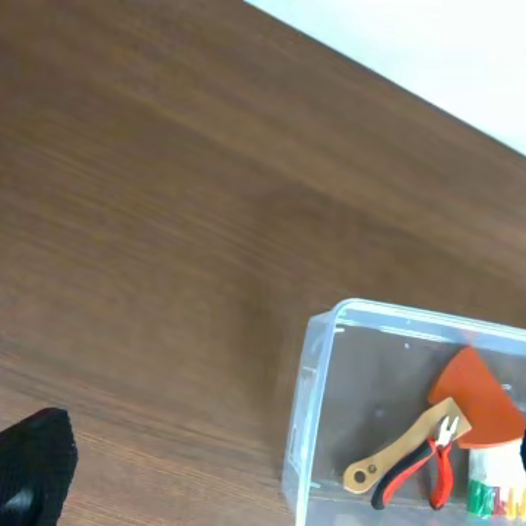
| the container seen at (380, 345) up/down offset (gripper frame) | Down 206 millimetres. |
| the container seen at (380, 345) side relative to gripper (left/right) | Right. |
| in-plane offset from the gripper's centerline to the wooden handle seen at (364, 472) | Right 57 millimetres / down 287 millimetres. |
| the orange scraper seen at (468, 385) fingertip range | 412 millimetres. |
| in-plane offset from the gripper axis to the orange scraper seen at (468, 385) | Right 163 millimetres / down 238 millimetres. |
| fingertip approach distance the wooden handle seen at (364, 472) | 232 millimetres. |
